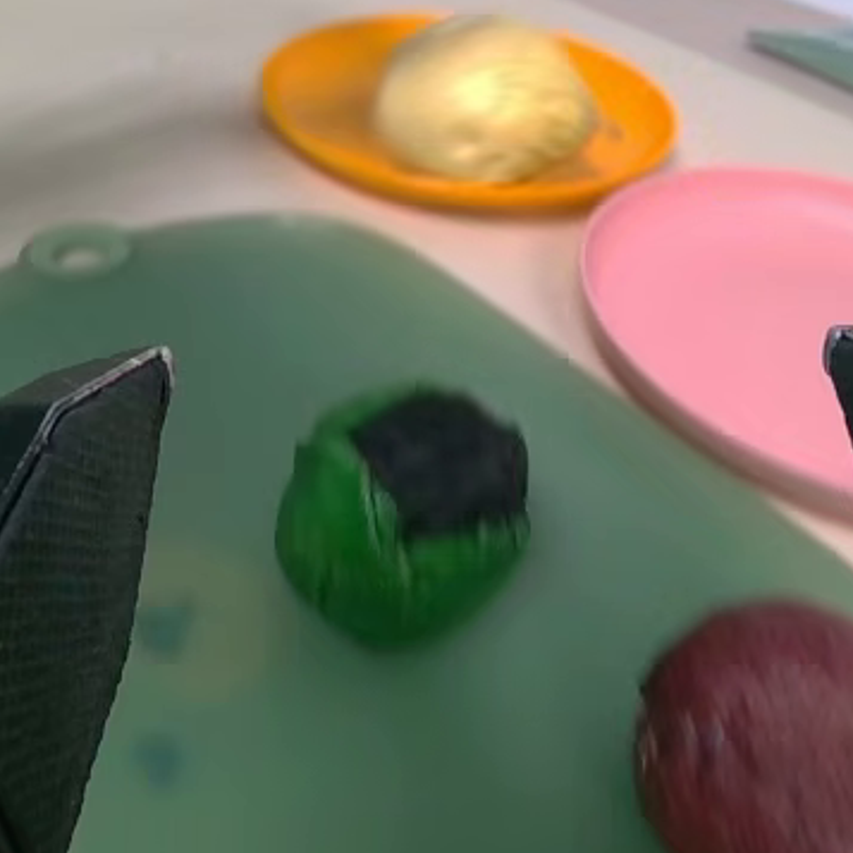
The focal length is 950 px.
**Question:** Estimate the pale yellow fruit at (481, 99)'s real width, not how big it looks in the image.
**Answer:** 7 centimeters

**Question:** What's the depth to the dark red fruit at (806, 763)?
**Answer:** 15 centimeters

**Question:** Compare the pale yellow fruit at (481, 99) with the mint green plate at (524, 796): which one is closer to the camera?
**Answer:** the mint green plate

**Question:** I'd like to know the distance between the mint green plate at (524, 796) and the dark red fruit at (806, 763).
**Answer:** 6 centimeters

